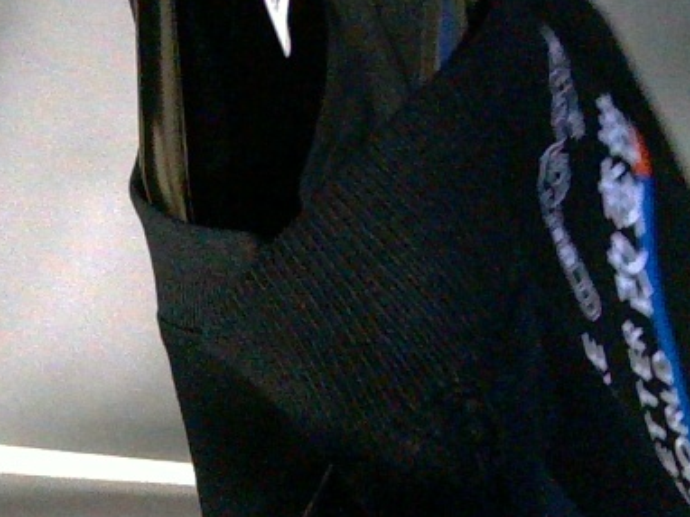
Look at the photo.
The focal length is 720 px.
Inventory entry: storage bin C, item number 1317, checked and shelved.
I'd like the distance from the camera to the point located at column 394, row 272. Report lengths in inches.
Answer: 2.5
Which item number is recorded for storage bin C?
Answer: The item number recorded for storage bin C is 1317.
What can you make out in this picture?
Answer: There is dark, ribbed material, pale lettering with a blue and orange stripe on a dark surface at the right, and a light grey background with a bright strip.
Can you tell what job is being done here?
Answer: No clear task can be made out, as the view is mostly filled with dark material up close.
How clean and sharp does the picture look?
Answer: It is grainy and rather blurry, with the dark areas losing most of their detail.
